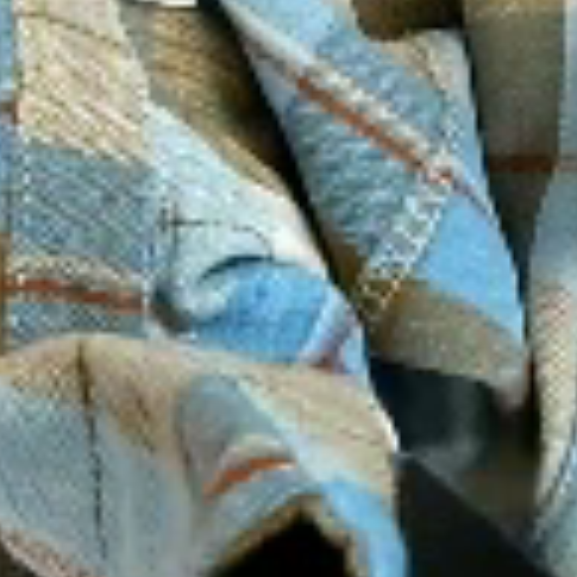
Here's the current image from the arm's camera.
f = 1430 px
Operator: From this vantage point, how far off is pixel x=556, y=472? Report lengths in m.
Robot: 0.25 m
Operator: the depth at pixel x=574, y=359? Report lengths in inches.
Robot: 10 in
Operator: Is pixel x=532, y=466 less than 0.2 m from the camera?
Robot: No
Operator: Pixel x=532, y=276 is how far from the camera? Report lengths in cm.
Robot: 26 cm
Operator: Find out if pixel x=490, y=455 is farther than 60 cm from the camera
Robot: No
